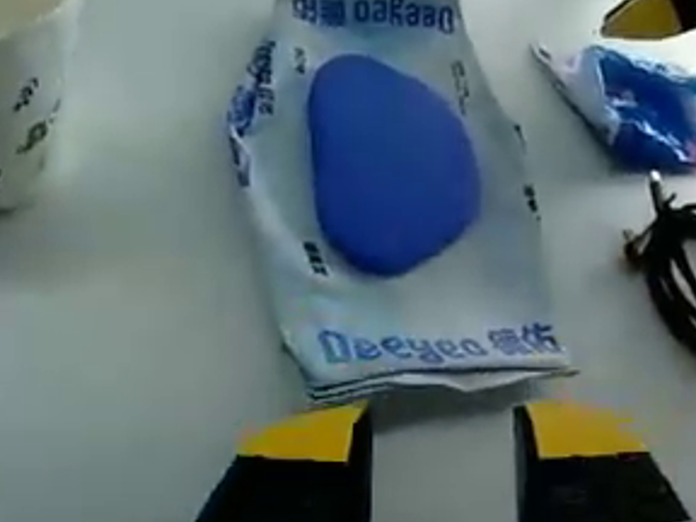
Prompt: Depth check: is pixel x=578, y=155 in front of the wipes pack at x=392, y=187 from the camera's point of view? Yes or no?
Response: no

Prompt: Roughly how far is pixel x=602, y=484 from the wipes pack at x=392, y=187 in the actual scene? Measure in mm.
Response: 144 millimetres

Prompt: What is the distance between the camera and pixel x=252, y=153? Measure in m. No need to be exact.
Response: 0.19 metres

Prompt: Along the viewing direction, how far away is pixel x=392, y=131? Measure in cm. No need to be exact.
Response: 21 centimetres

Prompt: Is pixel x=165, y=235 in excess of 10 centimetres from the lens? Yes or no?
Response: yes

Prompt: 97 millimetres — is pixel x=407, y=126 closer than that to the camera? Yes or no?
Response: no

